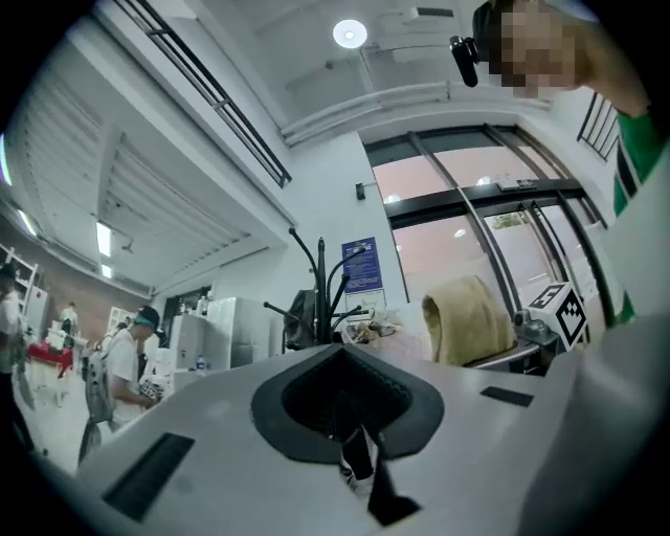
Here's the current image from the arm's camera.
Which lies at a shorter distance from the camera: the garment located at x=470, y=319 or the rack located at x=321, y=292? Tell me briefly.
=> The garment is closest.
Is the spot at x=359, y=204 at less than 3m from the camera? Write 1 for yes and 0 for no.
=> 1
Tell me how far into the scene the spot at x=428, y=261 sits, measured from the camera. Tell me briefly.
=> Roughly 1.44m.
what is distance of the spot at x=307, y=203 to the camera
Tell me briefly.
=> I'd estimate 1.87m.
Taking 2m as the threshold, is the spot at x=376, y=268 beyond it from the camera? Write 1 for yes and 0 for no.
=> 0
